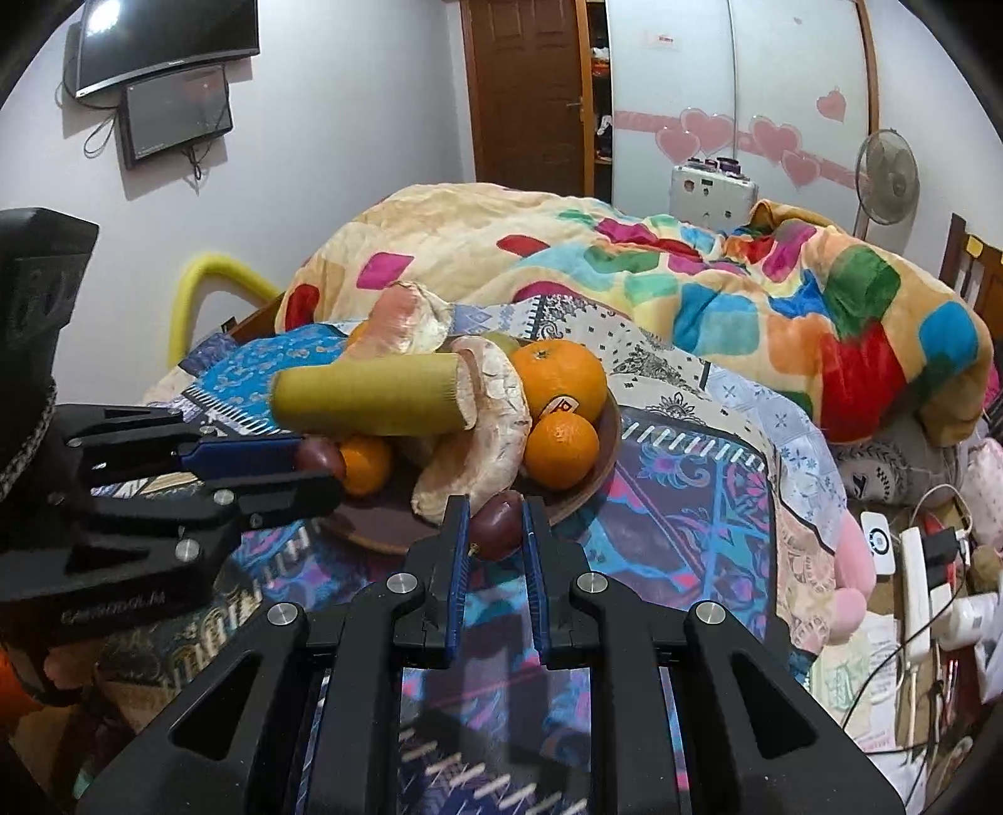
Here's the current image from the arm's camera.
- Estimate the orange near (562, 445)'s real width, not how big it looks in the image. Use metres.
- Approx. 0.032 metres
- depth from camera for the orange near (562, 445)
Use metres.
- Approx. 0.170 metres
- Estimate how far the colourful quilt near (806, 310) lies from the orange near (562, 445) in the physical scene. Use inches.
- Approx. 19.9 inches
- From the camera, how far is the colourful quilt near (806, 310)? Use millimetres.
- Approx. 400 millimetres
